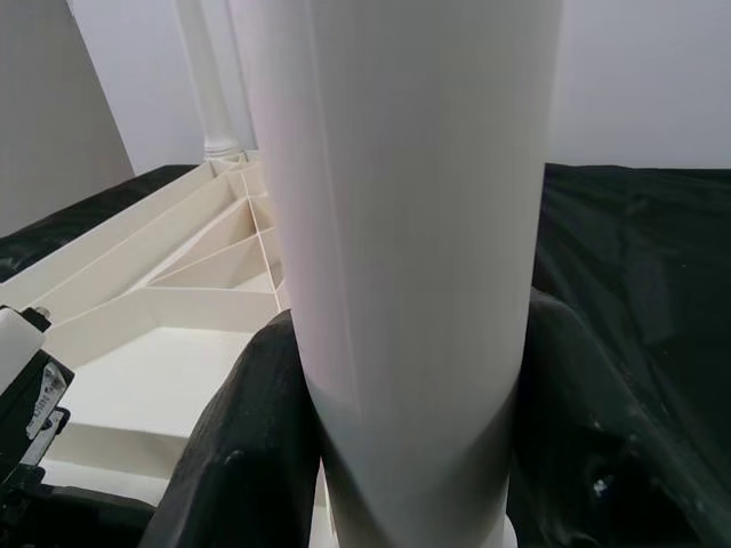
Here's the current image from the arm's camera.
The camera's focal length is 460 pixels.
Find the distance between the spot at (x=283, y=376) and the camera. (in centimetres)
About 6 cm.

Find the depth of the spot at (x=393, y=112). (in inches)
About 2 in.

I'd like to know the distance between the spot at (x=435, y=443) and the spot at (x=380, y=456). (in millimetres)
About 8 mm.

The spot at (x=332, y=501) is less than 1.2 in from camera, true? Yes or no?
No.

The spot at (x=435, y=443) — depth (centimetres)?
About 6 cm.

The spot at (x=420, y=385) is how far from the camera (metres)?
About 0.06 m.

